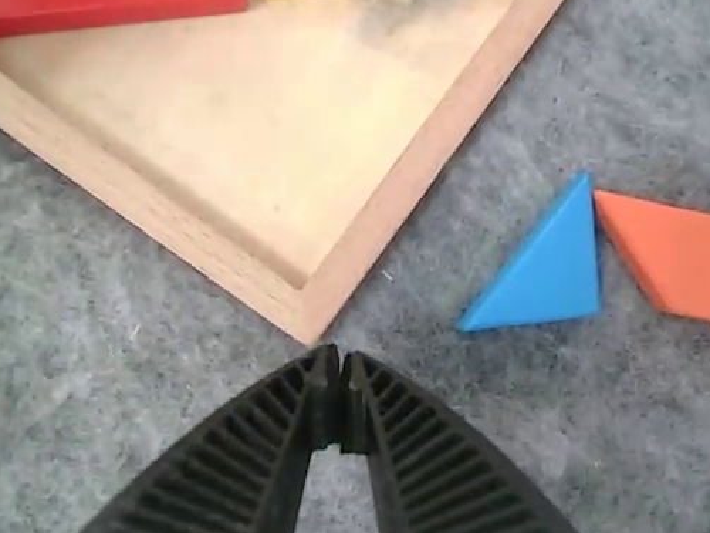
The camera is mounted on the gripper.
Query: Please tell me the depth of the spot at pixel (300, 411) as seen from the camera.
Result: It's about 110 mm away.
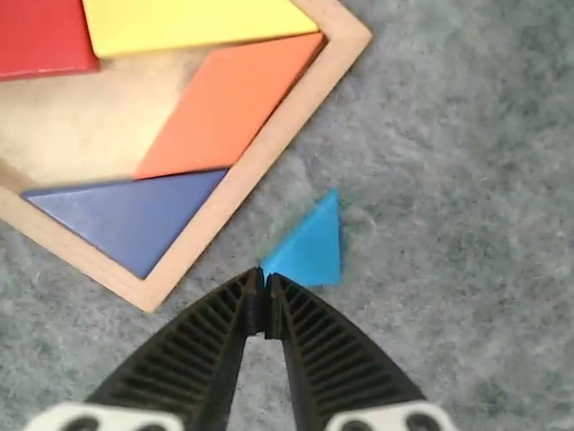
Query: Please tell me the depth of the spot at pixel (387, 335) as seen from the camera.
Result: It's about 170 mm away.
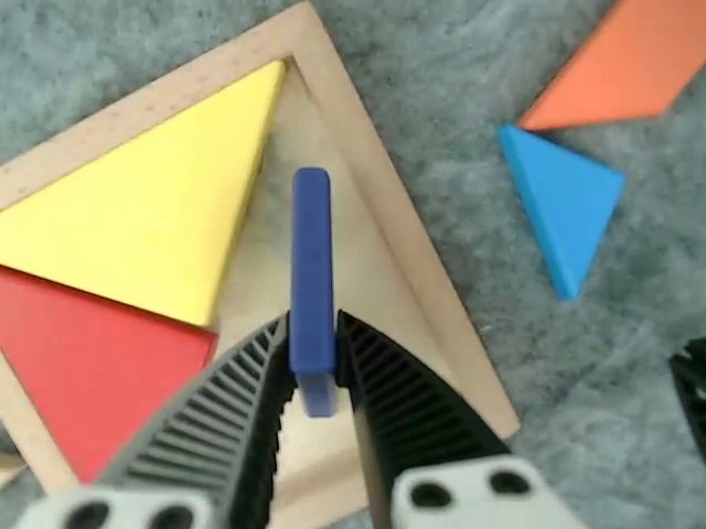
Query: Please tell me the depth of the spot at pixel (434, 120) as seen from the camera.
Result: It's about 102 mm away.
